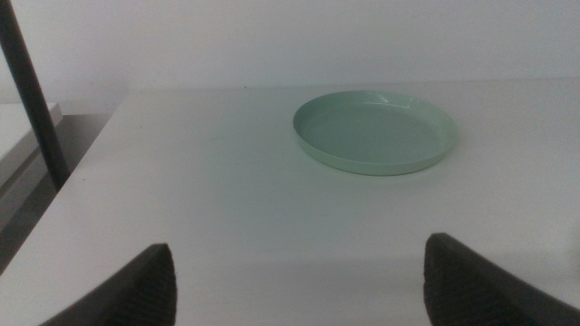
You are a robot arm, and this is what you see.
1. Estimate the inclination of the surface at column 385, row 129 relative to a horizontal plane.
1 degree
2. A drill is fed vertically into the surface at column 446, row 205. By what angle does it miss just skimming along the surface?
90 degrees
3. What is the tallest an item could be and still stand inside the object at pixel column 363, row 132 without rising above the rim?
15mm
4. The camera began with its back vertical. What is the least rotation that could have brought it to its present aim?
32 degrees
